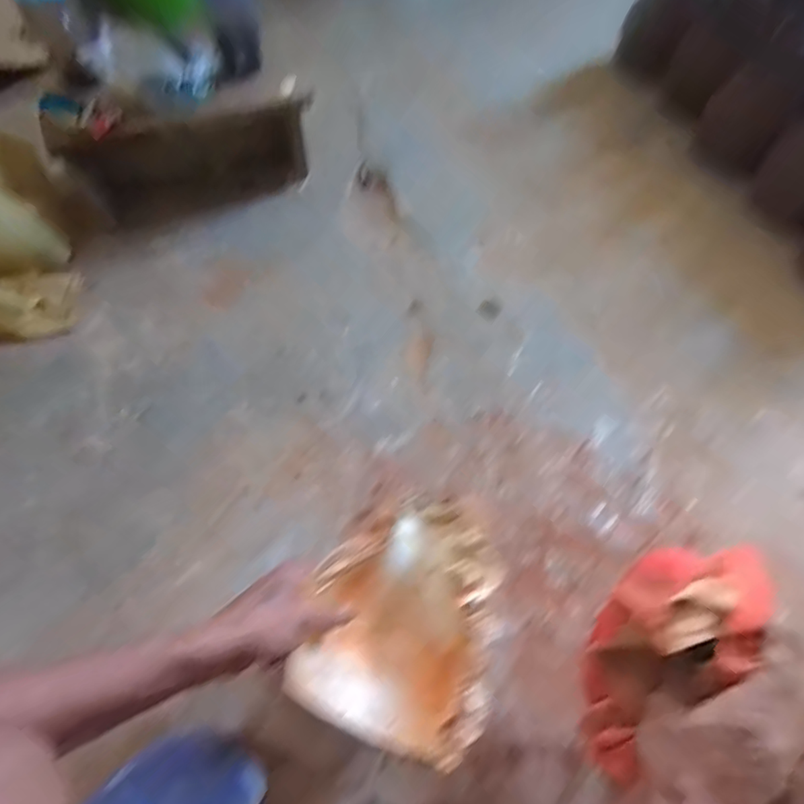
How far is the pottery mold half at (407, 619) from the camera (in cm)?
51.3
